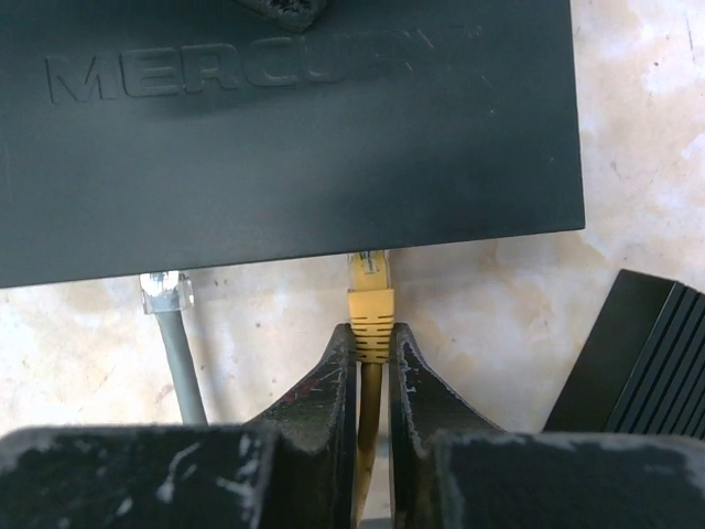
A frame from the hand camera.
- Find the distance between point (675, 147) and the camera. Write numbers in words.
- Fifteen centimetres
- Find the distance between point (542, 112) and the camera. Write numbers in words.
- Twelve centimetres
- Find the distance between point (136, 334) and the camera. Write numbers in words.
- Fifteen centimetres
- Find the distance between point (357, 325) and the camera. Write numbers in words.
- Fourteen centimetres
- Find the distance between point (682, 314) and the camera. Write numbers in words.
- Twelve centimetres
- Find the distance between point (209, 56) and the camera. Write numbers in words.
- Twelve centimetres
- For this image, determine the depth of point (20, 389). Write numbers in words.
- Sixteen centimetres
